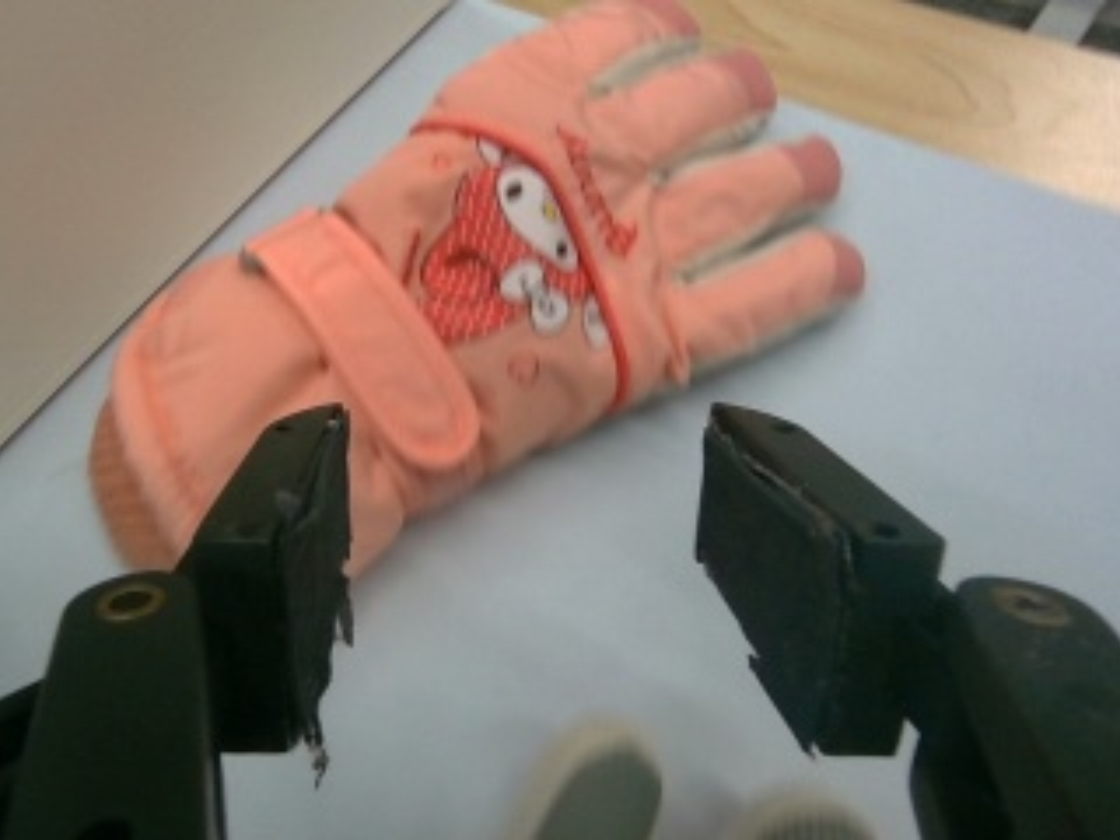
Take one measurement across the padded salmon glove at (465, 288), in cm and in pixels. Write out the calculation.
True size ≈ 20.9 cm
Opposite edges: (97, 491), (757, 129)
Apparent size = √((757 − 97)² + (491 − 129)²) = 753 px
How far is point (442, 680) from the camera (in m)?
0.176
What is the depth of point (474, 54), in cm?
27.5
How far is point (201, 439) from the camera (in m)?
0.162
